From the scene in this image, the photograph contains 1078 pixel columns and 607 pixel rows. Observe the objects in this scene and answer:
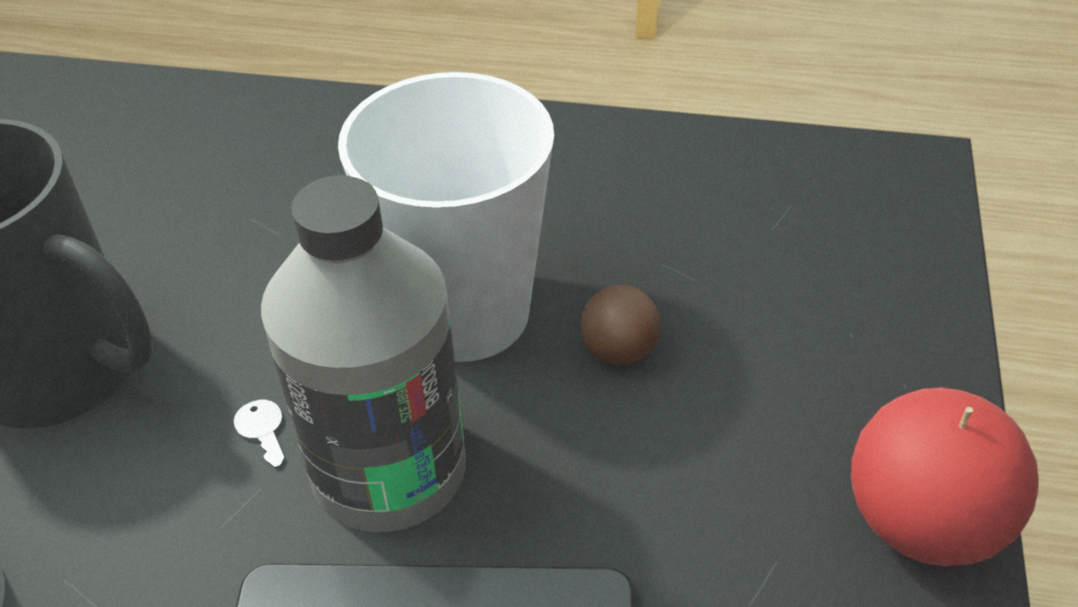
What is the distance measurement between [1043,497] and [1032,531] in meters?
0.049

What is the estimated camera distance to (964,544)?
0.427 metres

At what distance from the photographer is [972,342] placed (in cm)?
54.6

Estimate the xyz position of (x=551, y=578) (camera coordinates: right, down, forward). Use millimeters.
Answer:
(5, 110, 455)

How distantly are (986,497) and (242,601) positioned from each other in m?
0.288

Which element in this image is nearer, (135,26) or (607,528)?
(607,528)

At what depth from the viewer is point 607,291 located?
0.526 meters

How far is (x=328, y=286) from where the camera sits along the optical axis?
398mm

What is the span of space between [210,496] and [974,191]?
42.6cm

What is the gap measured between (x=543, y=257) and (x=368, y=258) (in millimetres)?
204

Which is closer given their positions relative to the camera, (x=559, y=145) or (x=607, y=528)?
(x=607, y=528)

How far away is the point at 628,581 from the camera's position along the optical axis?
17.86 inches

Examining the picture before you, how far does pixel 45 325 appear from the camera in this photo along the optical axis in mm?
487

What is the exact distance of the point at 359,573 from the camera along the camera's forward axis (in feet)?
1.503

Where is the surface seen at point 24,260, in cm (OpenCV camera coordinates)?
(-20.9, -1.7, 46.2)

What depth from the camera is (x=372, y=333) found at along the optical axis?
1.321ft

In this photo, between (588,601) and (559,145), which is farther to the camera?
(559,145)
